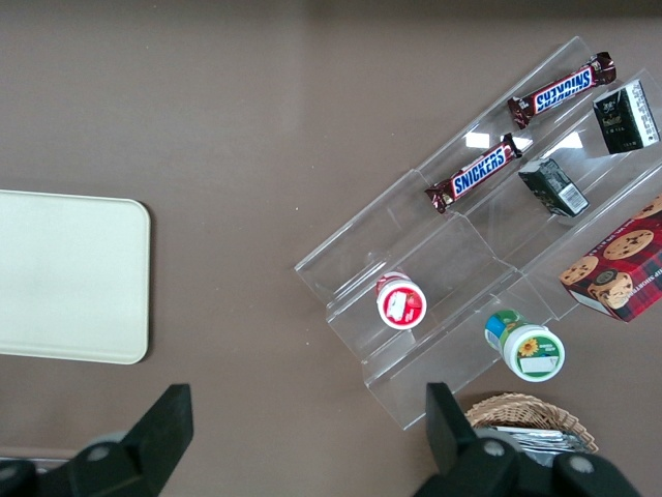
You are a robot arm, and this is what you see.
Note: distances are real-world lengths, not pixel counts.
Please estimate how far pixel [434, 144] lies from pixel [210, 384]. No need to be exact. A string stretched from pixel [434, 144] to pixel [210, 384] would measure 0.50 metres.
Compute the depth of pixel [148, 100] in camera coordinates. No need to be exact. Looking through the camera, pixel [148, 100] is about 0.60 metres away.
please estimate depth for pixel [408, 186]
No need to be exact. Seen from the camera, pixel [408, 186] lies at a depth of 0.59 metres.
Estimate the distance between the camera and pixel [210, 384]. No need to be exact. Measured from the camera, pixel [210, 384] is 0.65 metres away.
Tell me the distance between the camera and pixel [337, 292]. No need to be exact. From the lens, pixel [337, 292] is about 0.61 metres away.
